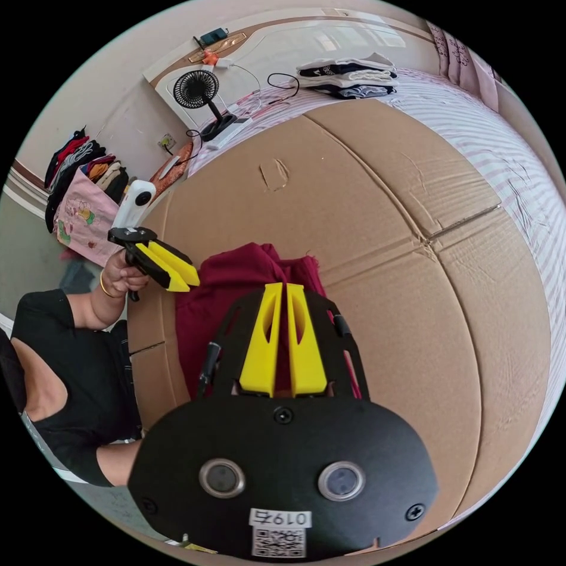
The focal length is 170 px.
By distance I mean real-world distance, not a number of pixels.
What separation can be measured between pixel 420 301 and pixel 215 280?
0.284 metres

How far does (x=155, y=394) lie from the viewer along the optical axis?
291 millimetres

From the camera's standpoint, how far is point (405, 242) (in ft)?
0.624

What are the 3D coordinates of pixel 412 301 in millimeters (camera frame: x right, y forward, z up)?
(158, 169, -21)

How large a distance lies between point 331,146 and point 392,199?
191 millimetres

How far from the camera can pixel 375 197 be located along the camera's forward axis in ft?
0.731

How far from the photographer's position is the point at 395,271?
187 mm

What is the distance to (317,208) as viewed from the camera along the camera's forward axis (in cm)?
25.2

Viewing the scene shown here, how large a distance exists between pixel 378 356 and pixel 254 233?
0.262m

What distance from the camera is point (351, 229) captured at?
0.732 ft

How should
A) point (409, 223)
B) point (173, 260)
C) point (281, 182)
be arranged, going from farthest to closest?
point (281, 182)
point (173, 260)
point (409, 223)

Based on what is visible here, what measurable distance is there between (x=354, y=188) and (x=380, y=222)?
7.8cm

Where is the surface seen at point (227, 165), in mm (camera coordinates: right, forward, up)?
(-157, 401, 337)

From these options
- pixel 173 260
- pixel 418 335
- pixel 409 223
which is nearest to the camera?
pixel 418 335

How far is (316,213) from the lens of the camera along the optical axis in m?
0.250

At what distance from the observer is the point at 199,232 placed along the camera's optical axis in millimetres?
346

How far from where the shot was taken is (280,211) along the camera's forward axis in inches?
10.90

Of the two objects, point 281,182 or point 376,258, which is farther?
point 281,182

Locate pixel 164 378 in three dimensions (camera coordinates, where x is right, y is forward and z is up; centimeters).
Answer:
(-27.2, 28.9, -21.5)

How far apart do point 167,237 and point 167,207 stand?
168 millimetres

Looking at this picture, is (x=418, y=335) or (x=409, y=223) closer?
(x=418, y=335)

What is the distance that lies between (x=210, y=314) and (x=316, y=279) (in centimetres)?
16.7
